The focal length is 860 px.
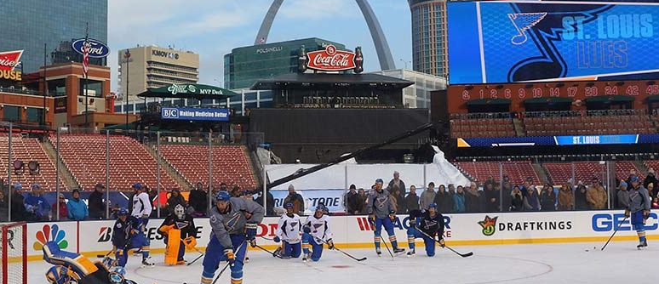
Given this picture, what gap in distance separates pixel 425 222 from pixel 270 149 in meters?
27.3

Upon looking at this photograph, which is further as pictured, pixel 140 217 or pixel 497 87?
pixel 497 87

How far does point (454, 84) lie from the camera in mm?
48571

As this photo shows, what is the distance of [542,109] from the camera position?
49397 millimetres

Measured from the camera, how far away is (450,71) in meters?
48.5

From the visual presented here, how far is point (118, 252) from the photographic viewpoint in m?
15.6

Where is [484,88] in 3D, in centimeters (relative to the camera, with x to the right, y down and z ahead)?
(889, -310, 4938)

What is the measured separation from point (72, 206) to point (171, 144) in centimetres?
637

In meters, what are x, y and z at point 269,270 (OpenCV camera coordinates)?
(-1.19, 2.56, 17.03)

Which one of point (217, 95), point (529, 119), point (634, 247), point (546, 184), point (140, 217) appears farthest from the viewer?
point (217, 95)

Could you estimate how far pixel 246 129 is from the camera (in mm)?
51650

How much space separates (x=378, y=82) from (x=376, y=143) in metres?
5.14

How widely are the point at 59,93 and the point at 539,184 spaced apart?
2342 inches

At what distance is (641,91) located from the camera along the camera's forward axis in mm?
48638

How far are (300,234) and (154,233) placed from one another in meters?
4.33

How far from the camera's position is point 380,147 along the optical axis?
4789cm

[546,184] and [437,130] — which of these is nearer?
[546,184]

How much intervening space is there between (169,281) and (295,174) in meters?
18.6

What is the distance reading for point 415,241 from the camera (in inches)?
892

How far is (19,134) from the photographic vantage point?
2247 cm

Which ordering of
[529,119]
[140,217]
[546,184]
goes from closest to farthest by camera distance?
[140,217] < [546,184] < [529,119]

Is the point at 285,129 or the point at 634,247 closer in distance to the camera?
the point at 634,247

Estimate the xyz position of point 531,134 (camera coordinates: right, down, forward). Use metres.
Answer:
(10.96, -0.39, 46.85)
